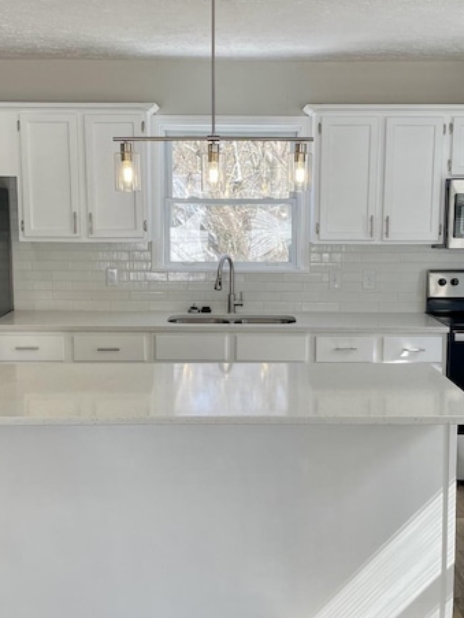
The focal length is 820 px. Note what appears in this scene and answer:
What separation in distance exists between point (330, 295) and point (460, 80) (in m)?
1.50

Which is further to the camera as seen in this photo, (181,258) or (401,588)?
(181,258)

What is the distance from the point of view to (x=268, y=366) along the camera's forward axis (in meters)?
3.37

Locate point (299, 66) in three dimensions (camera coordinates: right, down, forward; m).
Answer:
(0.40, -1.45, 4.94)

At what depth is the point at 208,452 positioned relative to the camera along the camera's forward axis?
114 inches

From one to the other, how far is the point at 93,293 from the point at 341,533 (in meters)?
2.68

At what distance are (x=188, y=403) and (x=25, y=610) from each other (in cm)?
99

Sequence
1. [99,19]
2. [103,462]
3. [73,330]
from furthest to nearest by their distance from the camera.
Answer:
1. [73,330]
2. [99,19]
3. [103,462]

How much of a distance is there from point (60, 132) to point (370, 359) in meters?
2.17

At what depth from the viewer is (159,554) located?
292 centimetres

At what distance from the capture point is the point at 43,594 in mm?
2917

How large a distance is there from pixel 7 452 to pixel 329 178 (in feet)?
8.62

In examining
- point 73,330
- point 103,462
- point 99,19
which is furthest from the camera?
point 73,330

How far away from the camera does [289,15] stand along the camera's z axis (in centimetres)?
369

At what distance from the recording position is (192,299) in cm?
511

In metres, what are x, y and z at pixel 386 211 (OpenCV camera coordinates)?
(0.89, -0.56, 4.75)

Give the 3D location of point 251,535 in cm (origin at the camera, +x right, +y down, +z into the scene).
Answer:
(7, 81, 292)

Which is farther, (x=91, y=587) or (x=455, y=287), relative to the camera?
(x=455, y=287)

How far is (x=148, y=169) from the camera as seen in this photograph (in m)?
4.90

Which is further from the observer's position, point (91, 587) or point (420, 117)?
point (420, 117)

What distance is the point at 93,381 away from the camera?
307cm

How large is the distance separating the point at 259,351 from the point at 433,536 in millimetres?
1823

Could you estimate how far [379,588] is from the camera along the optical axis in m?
2.92
